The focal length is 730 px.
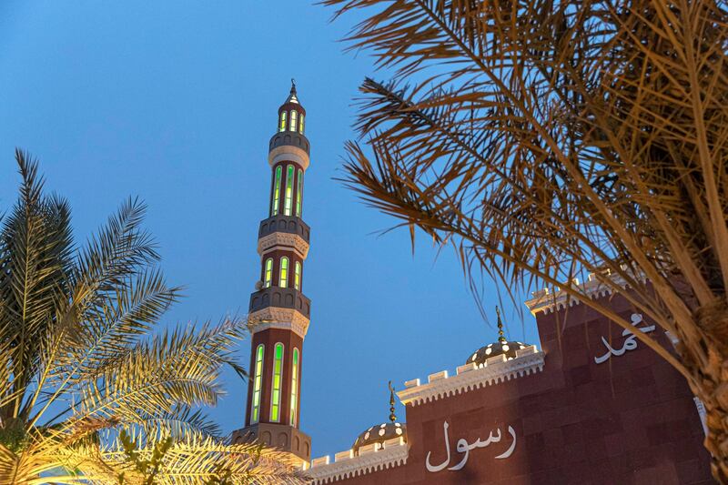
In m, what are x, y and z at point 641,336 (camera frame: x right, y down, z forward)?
(1.31, 0.44, 3.46)

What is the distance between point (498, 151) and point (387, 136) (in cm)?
66

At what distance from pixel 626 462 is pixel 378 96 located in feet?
29.2

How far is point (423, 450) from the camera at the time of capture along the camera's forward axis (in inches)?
523

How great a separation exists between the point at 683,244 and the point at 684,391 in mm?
8499

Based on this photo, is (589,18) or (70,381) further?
(70,381)

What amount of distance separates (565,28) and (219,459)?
19.1ft

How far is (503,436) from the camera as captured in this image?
40.9 ft

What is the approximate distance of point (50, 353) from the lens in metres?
6.77

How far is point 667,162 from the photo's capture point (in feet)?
12.3

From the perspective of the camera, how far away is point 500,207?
432 cm

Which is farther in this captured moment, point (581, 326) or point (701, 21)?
point (581, 326)

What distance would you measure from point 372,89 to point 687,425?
8883mm

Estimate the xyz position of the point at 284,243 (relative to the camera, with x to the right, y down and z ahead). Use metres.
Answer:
(-2.21, 0.03, 20.33)

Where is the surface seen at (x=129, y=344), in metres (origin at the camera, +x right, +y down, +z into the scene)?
(-2.37, 1.03, 7.39)

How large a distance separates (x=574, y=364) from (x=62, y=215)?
27.5ft

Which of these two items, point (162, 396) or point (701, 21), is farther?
point (162, 396)

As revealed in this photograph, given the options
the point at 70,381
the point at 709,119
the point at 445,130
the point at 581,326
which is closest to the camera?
the point at 709,119

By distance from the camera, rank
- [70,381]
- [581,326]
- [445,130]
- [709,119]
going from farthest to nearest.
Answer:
[581,326], [70,381], [445,130], [709,119]

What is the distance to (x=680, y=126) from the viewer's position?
10.8ft

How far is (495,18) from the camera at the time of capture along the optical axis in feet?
11.2

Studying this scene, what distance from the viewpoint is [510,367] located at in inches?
509

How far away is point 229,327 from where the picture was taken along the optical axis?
773 centimetres
